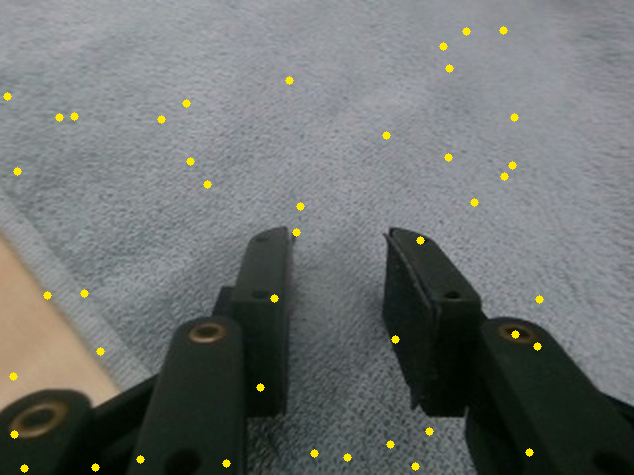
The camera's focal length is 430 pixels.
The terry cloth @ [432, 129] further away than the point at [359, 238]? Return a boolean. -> true
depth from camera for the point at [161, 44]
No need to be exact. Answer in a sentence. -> Judging by eye, the point at [161, 44] is 17 centimeters from the camera.
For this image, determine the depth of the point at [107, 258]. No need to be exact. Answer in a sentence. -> The point at [107, 258] is at a depth of 11 centimeters.
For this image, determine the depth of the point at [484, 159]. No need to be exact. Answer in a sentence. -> Measured from the camera, the point at [484, 159] is 18 centimeters away.
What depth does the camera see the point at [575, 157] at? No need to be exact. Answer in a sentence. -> The distance from the camera to the point at [575, 157] is 20 centimeters.
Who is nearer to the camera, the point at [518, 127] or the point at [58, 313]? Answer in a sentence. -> Comparing the point at [518, 127] with the point at [58, 313], the nearer to the camera is the point at [58, 313].
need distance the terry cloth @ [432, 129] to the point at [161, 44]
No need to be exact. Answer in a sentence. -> As the crow flies, the terry cloth @ [432, 129] to the point at [161, 44] is 12 centimeters.
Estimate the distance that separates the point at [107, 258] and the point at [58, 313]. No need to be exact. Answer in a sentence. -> The actual distance between the point at [107, 258] and the point at [58, 313] is close to 2 centimeters.
